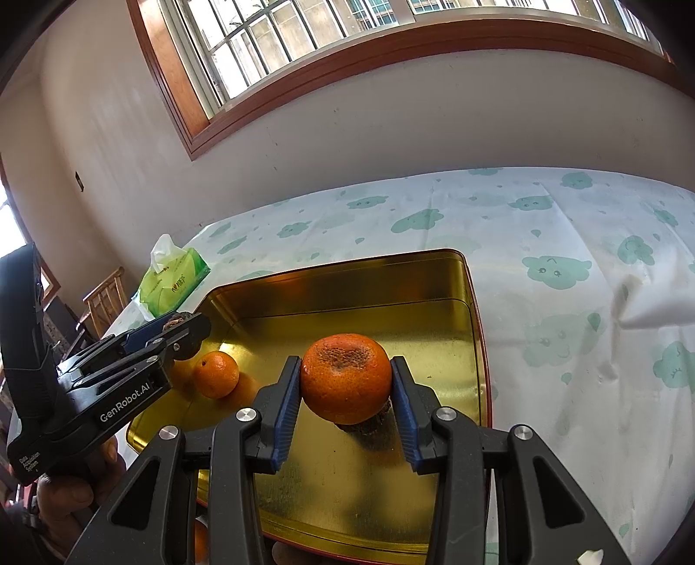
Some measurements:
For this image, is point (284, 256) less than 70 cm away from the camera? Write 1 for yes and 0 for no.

1

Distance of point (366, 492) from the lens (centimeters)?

11.8 cm

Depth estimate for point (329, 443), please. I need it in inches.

5.8 in

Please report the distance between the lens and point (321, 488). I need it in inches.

5.0 in

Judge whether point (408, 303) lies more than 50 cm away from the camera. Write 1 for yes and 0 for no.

0

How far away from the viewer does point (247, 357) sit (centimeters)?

23.0 cm

